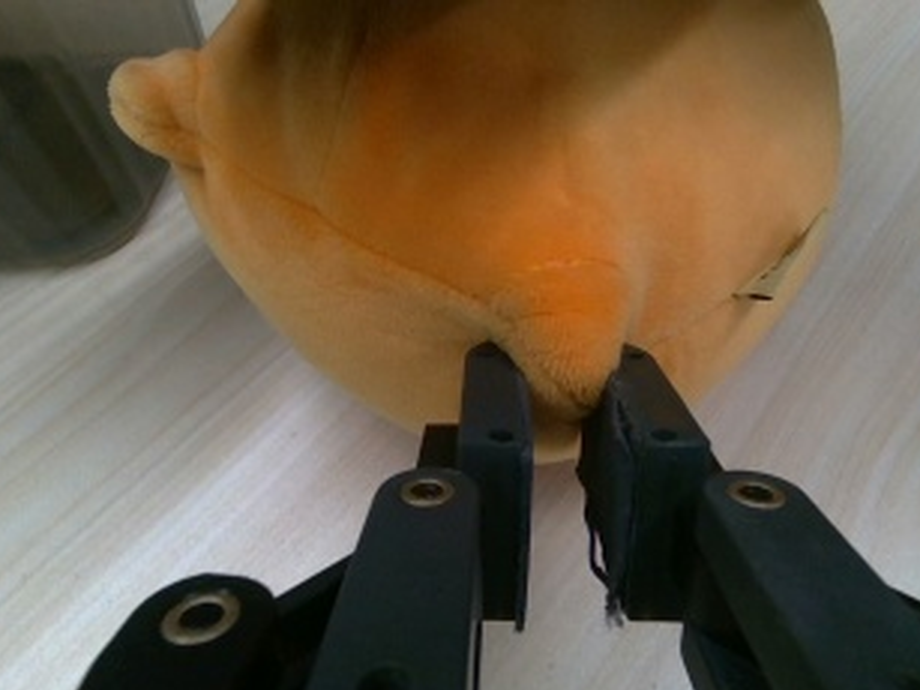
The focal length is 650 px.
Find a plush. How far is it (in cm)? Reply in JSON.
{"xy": [522, 172], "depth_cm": 11.4}
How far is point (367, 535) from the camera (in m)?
0.064
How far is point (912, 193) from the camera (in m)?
0.218
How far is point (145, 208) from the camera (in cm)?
21.8
